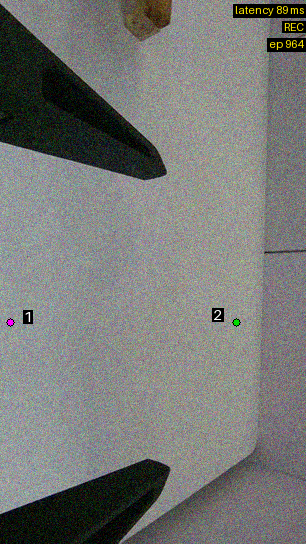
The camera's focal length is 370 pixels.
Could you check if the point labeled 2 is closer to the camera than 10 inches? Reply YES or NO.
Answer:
NO
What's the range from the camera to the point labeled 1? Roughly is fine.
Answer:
About 11 inches.
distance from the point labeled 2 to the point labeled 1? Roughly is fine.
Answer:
About 16 inches apart.
